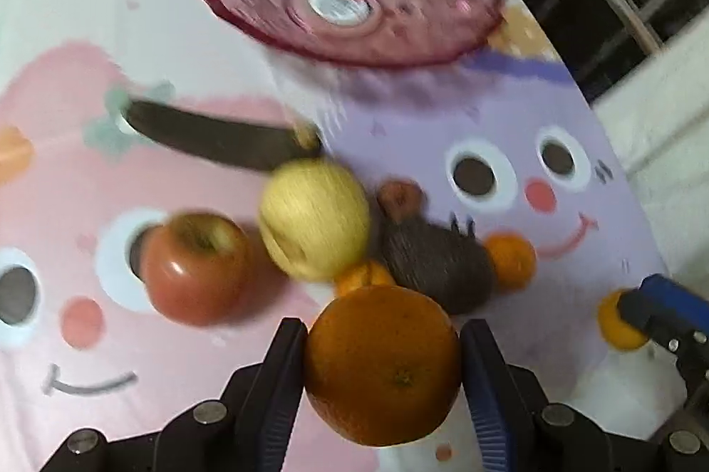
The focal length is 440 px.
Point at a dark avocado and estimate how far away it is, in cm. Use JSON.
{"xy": [437, 261], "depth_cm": 26.4}
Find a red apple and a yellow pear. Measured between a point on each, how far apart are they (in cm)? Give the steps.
Red apple: at (198, 265), depth ≈ 21.5 cm
Yellow pear: at (316, 218), depth ≈ 22.7 cm
Offset in the image plane ≈ 6.6 cm
Depth offset = 22.7 - 21.5 = 1.2 cm
Distance = sqrt(offset in the image plane^2 + depth offset^2) = sqrt(6.6^2 + 1.2^2) = 6.7 cm
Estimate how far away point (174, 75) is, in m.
0.308
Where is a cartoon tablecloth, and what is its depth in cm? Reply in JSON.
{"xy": [59, 164], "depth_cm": 25.7}
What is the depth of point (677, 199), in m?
0.361
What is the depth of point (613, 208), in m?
0.393
